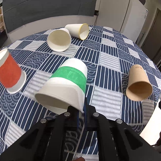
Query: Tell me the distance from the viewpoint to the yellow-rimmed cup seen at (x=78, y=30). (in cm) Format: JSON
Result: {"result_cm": 23.8}
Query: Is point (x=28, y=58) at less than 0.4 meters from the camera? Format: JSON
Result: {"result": true}
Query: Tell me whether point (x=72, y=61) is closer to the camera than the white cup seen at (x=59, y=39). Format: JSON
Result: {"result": true}
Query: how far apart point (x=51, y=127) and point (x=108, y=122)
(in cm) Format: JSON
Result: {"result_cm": 5.9}
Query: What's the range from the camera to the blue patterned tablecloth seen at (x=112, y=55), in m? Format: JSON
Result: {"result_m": 0.251}
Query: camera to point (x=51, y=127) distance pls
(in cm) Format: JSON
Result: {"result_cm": 6.3}
